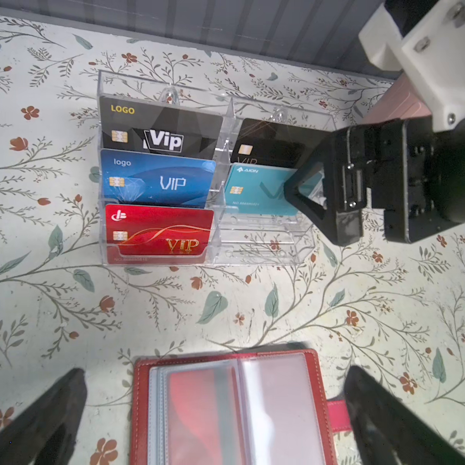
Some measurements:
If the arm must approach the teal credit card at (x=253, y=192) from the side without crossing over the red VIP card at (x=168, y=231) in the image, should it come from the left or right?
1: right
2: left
1: right
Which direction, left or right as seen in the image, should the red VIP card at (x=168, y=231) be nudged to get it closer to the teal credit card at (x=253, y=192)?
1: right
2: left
1: right
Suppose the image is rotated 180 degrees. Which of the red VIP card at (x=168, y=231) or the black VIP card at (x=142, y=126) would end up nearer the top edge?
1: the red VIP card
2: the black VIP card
1: the red VIP card
